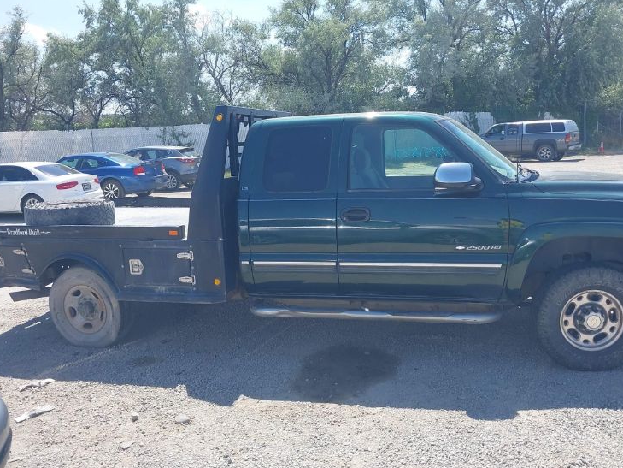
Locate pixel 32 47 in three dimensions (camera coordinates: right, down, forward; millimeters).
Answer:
(-15916, -10643, 35063)

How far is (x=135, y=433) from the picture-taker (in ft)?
13.5

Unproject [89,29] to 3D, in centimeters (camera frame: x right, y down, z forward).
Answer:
(-1276, -1173, 3520)

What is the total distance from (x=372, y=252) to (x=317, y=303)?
0.70 meters

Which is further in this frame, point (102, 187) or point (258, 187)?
point (102, 187)

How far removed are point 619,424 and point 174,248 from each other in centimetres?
364

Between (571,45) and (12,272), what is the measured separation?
3481 cm

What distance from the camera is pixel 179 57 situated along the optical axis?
112 feet

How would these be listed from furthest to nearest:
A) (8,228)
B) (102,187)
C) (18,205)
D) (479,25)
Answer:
(479,25)
(102,187)
(18,205)
(8,228)

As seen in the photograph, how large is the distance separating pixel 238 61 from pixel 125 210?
30.0 m

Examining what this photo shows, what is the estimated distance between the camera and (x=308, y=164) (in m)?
5.08

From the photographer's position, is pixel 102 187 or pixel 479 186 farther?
pixel 102 187

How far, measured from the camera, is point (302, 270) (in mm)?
5046

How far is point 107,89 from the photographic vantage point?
118 feet

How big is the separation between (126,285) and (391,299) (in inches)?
94.4

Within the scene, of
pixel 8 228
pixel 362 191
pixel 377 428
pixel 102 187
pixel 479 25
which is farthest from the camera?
pixel 479 25

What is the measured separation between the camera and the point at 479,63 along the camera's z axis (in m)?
34.0

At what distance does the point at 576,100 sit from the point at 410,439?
115 ft

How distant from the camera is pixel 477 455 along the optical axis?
3.58 meters

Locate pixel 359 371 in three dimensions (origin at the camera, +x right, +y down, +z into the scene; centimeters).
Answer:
(39, 111, 489)

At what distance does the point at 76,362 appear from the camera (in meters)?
5.46

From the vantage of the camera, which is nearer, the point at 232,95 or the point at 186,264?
the point at 186,264

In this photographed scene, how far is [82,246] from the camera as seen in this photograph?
5.61 m
